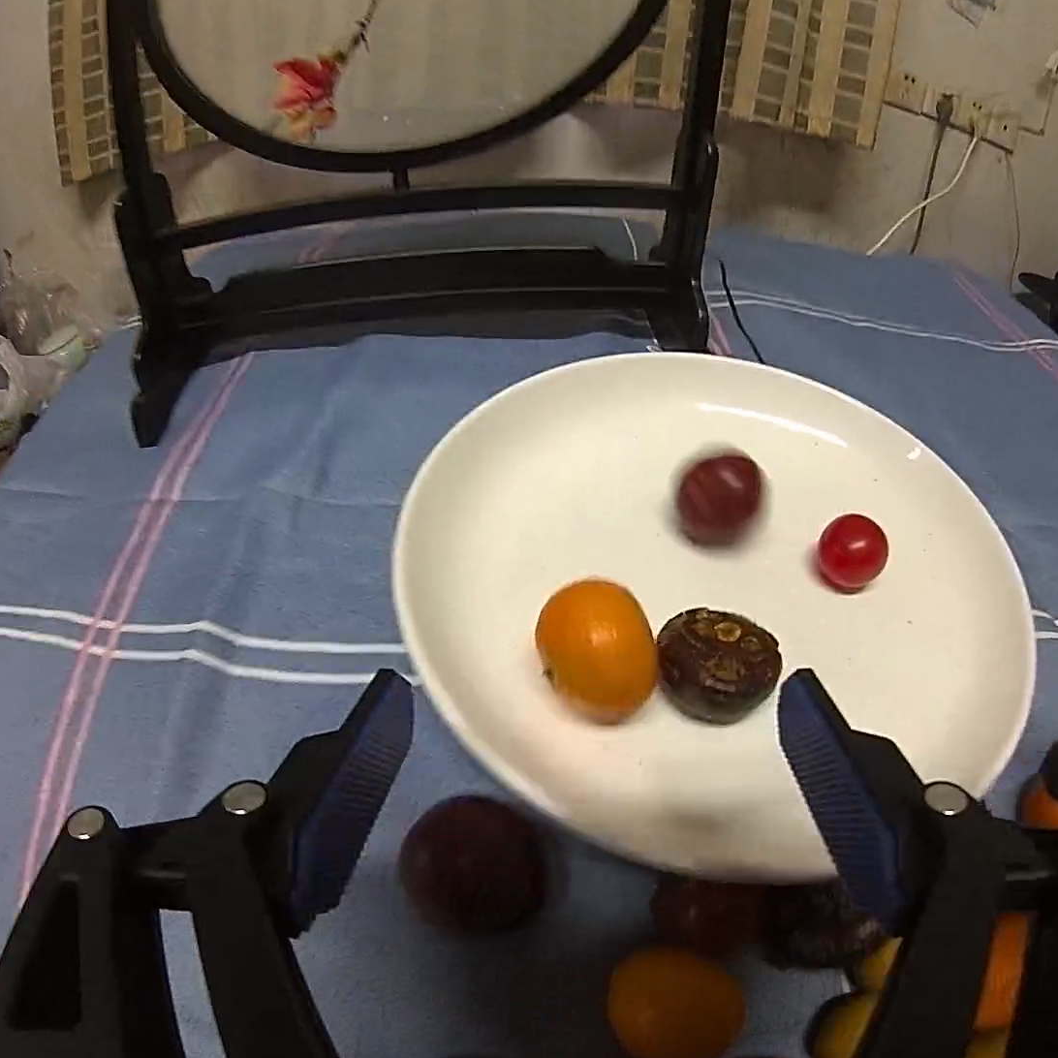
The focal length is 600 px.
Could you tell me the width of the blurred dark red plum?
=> 3.6cm.
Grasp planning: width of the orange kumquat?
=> 3.5cm.
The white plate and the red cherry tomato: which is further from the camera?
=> The white plate.
